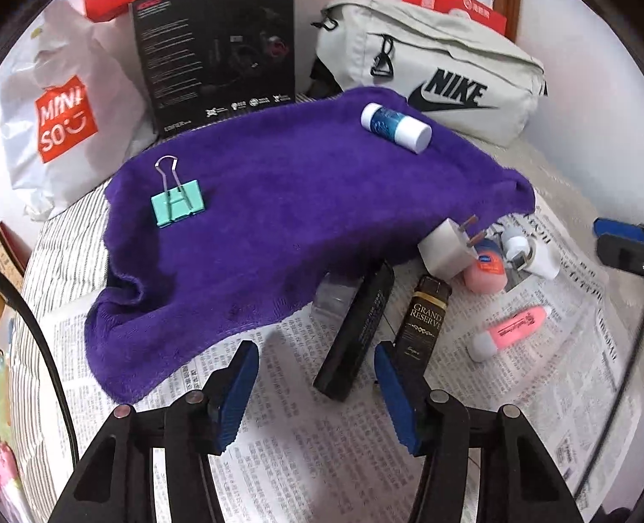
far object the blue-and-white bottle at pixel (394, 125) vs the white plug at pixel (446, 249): The blue-and-white bottle
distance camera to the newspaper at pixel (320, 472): 9 cm
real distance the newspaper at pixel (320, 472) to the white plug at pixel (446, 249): 14 cm
